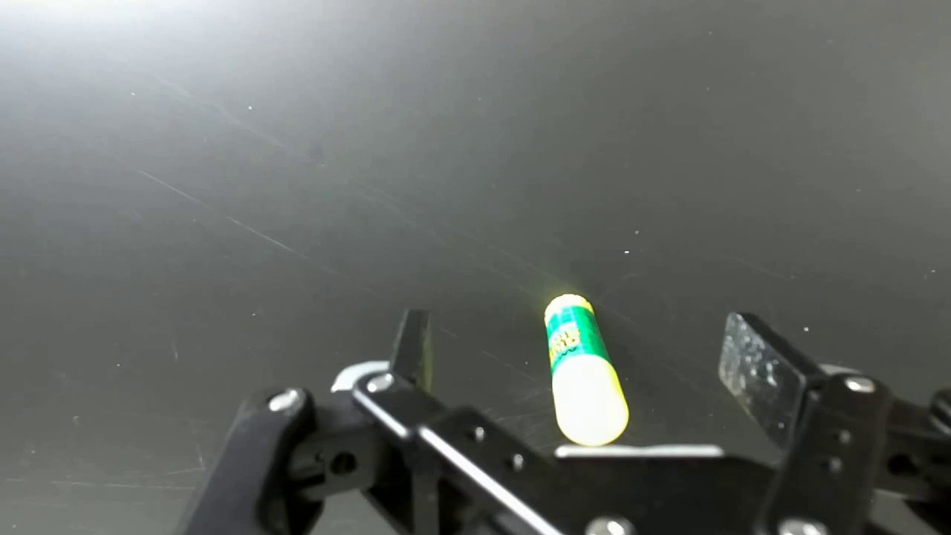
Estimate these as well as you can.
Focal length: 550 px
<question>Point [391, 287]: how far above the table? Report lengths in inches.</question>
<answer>0.0 in.</answer>
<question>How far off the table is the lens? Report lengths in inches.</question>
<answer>12.6 in.</answer>
